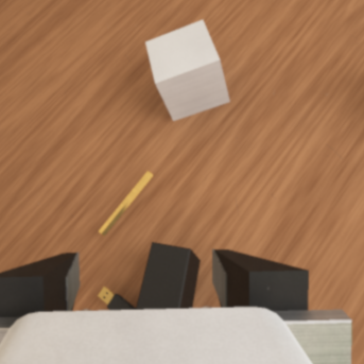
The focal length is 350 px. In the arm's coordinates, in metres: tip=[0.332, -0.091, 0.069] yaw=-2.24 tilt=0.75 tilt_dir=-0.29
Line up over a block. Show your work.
Block: pixel (169, 278)
Spot straight below the gripper: (201, 307)
Gap right in the image ≈ -0.013 m
Gap up in the image ≈ 0.014 m
Image right, in the arm's axes = (cos(yaw), sin(yaw)) = (cos(-2.24), sin(-2.24)) = (-0.620, -0.784)
Image up, in the arm's axes = (-sin(yaw), cos(yaw)) = (0.784, -0.620)
Move = gap right * image right + gap up * image up = -0.013 * (-0.620, -0.784) + 0.014 * (0.784, -0.620) = (0.019, 0.002) m
New position = tip + move = (0.332, -0.091) + (0.019, 0.002) = (0.351, -0.089) m
Length of the move = sqrt(0.019^2 + 0.002^2) = 0.019 m
Lined up already (within 0.02 m)? 0.019 < 0.02, so yes
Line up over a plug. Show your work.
Plug: pixel (115, 300)
Spot straight below the gripper: (201, 307)
Gap right in the image ≈ -0.062 m
Gap up in the image ≈ 0.007 m
Image right, in the arm's axes = (cos(yaw), sin(yaw)) = (cos(-2.24), sin(-2.24)) = (-0.620, -0.784)
Image up, in the arm's axes = (-sin(yaw), cos(yaw)) = (0.784, -0.620)
Move = gap right * image right + gap up * image up = -0.062 * (-0.620, -0.784) + 0.007 * (0.784, -0.620) = (0.044, 0.044) m
New position = tip + move = (0.332, -0.091) + (0.044, 0.044) = (0.376, -0.047) m
Length of the move = sqrt(0.044^2 + 0.044^2) = 0.062 m
Lined up already (within 0.02 m)? 0.062 >= 0.02, so no
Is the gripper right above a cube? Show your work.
Cube: pixel (188, 70)
Spot straight below the gripper: (201, 307)
Gap right in the image ≈ 0.022 m (measured in the arm's xy plane; from this camera angle, the point appears left of the landing spot)
Gap up in the image ≈ 0.173 m
Image right, in the arm's axes = (cos(yaw), sin(yaw)) = (cos(-2.24), sin(-2.24)) = (-0.620, -0.784)
Image up, in the arm's axes = (-sin(yaw), cos(yaw)) = (0.784, -0.620)
Move = gap right * image right + gap up * image up = 0.022 * (-0.620, -0.784) + 0.173 * (0.784, -0.620) = (0.122, -0.125) m
New position = tip + move = (0.332, -0.091) + (0.122, -0.125) = (0.454, -0.216) m
Length of the move = sqrt(0.122^2 + (-0.125)^2) = 0.175 m
Lined up (within 0.02 m)? 0.175 >= 0.02, so no
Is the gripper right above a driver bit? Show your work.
Driver bit: pixel (125, 203)
Spot straight below the gripper: (201, 307)
Gap right in the image ≈ -0.055 m
Gap up in the image ≈ 0.086 m
Image right, in the arm's axes = (cos(yaw), sin(yaw)) = (cos(-2.24), sin(-2.24)) = (-0.620, -0.784)
Image up, in the arm's axes = (-sin(yaw), cos(yaw)) = (0.784, -0.620)
Move = gap right * image right + gap up * image up = -0.055 * (-0.620, -0.784) + 0.086 * (0.784, -0.620) = (0.102, -0.010) m
New position = tip + move = (0.332, -0.091) + (0.102, -0.010) = (0.434, -0.101) m
Length of the move = sqrt(0.102^2 + (-0.010)^2) = 0.102 m
Lined up (within 0.02 m)? 0.102 >= 0.02, so no
